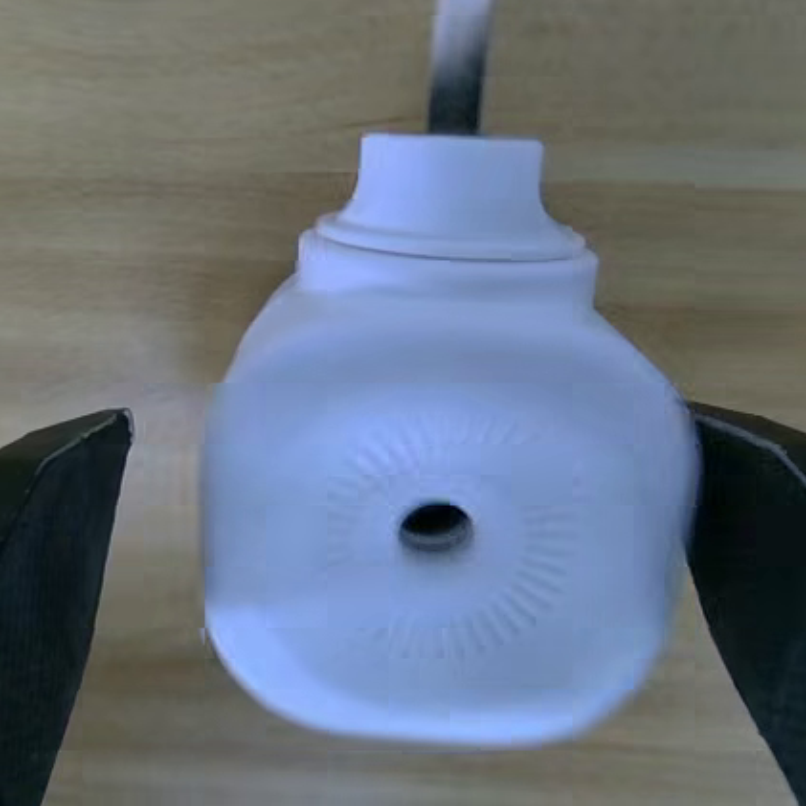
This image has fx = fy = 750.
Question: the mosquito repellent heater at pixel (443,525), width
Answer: 4.9 centimetres

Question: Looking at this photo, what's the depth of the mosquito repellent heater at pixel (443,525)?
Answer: 8.4 centimetres

